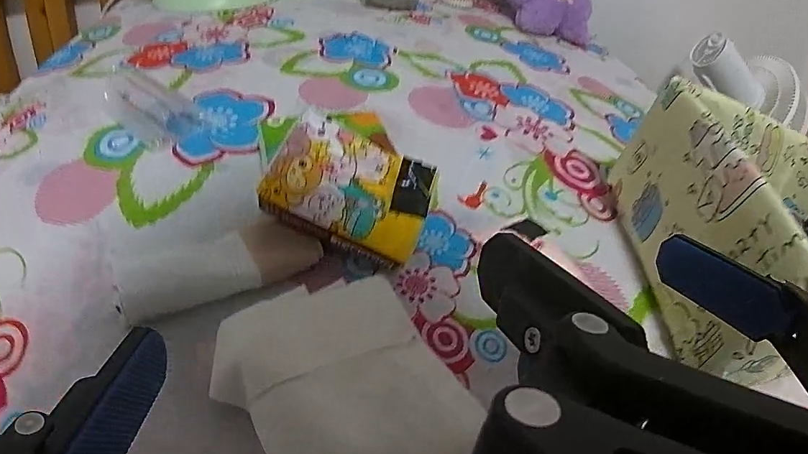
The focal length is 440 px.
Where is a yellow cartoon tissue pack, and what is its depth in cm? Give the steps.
Location: (345, 192)
Edge pixels: (280, 145), (426, 216)
Span in the image = sqrt((426 - 280)^2 + (216 - 145)^2) = 162 px
True span: about 7.3 cm
Depth = focal length * true span / span in the image = 440 * 7.3 / 162 = 19.8 cm
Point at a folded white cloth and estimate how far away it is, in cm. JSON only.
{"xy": [351, 393], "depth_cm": 13.8}
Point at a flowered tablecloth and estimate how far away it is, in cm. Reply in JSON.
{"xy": [371, 80], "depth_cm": 35.5}
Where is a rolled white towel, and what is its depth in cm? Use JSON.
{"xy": [191, 271], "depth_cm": 17.5}
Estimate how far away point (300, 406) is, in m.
0.133
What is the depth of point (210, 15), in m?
0.462
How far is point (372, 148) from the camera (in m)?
0.205
